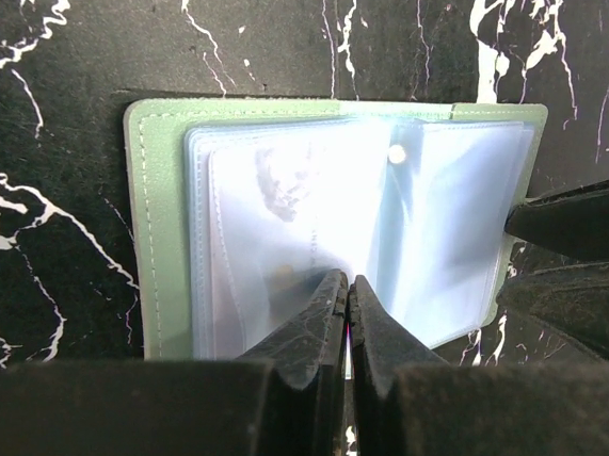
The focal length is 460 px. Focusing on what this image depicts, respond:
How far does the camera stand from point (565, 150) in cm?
20.4

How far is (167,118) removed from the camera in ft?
0.366

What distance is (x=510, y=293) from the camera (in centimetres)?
15.4

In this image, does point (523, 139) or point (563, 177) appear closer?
point (523, 139)

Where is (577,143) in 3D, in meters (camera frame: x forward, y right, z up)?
(0.207, 0.131, 0.041)

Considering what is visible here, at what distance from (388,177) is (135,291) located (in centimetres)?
8.2

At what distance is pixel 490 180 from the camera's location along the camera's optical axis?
17.4 cm

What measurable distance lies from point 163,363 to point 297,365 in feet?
0.142

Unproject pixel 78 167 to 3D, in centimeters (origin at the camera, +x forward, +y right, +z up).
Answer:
(10.8, -5.0, 1.3)

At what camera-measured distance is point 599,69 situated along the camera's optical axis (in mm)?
195

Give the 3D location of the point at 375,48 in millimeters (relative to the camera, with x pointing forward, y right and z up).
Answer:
(134, 21, 53)

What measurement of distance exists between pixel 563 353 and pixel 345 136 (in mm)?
249

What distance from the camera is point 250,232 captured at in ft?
0.426

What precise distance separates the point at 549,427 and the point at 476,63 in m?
0.152

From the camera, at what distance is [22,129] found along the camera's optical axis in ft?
0.328

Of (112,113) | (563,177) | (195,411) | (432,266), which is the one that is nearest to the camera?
(195,411)

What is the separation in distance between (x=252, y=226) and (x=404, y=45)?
72 millimetres

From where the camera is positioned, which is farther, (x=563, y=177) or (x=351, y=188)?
(x=563, y=177)

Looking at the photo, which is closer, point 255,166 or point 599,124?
point 255,166

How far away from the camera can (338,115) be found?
13.4 cm

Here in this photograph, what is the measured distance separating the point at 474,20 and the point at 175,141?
10.5 cm

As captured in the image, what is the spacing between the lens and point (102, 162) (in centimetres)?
11.0

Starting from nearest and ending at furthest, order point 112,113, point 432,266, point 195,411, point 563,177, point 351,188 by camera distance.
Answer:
point 195,411 < point 112,113 < point 351,188 < point 432,266 < point 563,177
